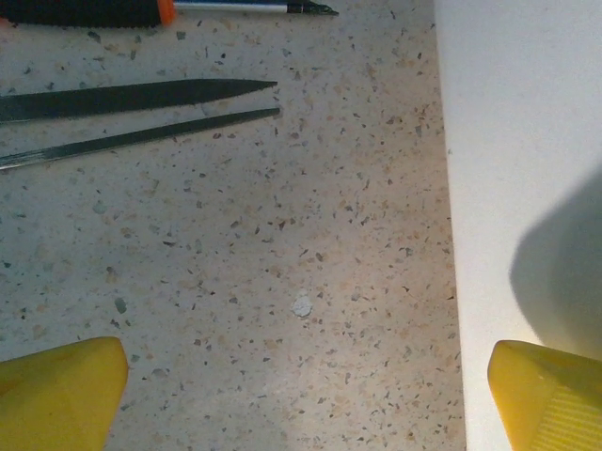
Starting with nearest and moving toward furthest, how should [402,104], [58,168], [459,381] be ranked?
[58,168]
[402,104]
[459,381]

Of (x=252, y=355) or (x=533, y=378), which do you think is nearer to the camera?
(x=533, y=378)

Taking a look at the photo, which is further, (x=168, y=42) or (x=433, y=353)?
(x=433, y=353)

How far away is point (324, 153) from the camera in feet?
0.434

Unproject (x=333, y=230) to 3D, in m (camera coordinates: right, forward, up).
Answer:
(0.012, 0.137, -0.002)

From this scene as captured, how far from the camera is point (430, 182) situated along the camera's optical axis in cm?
14.3

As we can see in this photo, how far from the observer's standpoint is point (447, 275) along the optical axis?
5.93 inches

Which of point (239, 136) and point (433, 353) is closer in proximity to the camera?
point (239, 136)

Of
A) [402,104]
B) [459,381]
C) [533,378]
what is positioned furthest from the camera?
[459,381]

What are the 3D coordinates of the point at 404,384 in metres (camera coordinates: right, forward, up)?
(0.044, 0.153, -0.067)

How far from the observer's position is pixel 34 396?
65 mm

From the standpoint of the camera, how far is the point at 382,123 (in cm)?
13.6

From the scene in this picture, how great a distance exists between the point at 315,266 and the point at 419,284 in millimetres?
45

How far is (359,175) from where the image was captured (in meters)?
0.136

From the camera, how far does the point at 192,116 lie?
12.1 cm

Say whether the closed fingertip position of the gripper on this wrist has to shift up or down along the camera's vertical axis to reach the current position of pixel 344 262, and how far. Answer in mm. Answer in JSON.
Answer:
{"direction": "up", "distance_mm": 20}

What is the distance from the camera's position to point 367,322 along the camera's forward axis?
0.145 meters

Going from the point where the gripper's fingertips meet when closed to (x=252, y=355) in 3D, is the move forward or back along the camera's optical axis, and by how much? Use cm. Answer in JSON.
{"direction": "forward", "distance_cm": 4.3}

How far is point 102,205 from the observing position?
0.387 feet

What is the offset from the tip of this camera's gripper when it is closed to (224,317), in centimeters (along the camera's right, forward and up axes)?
(-2.9, 3.9, 0.1)

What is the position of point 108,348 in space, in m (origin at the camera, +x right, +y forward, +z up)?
(-0.046, 0.087, -0.030)

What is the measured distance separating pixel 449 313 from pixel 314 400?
0.066 meters

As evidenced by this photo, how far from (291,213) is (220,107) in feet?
0.143

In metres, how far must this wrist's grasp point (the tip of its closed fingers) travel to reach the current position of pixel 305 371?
0.054

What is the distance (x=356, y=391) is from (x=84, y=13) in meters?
0.160

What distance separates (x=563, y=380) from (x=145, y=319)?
0.119 meters

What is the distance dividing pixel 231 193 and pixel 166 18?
0.186ft
